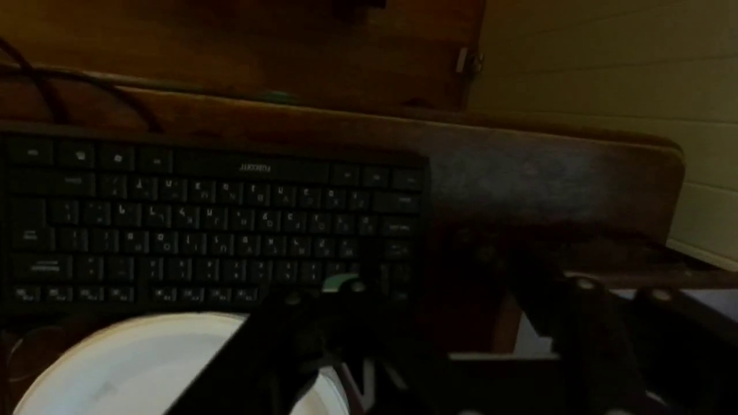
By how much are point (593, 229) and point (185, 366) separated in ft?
1.27

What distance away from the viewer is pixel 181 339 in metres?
0.31

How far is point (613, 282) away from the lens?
293mm

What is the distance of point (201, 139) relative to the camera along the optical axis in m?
0.31

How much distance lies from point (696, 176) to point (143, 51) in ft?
4.07

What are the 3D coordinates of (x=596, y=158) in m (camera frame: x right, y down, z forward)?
(0.212, -0.048, 0.399)

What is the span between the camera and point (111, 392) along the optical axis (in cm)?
31.0

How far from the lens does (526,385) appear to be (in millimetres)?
88

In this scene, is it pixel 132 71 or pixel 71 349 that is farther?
pixel 132 71

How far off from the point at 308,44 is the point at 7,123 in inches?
40.28

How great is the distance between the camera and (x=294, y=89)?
1.23m

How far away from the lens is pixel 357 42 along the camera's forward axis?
123.5 cm

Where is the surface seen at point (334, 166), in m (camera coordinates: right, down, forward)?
(-0.029, -0.033, 0.327)

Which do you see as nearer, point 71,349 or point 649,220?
point 71,349

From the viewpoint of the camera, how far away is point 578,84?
0.91m

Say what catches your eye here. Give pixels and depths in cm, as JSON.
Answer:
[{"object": "keyboard", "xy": [253, 168], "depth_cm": 31.2}]

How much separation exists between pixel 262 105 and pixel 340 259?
134mm

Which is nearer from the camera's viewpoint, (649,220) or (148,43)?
(649,220)
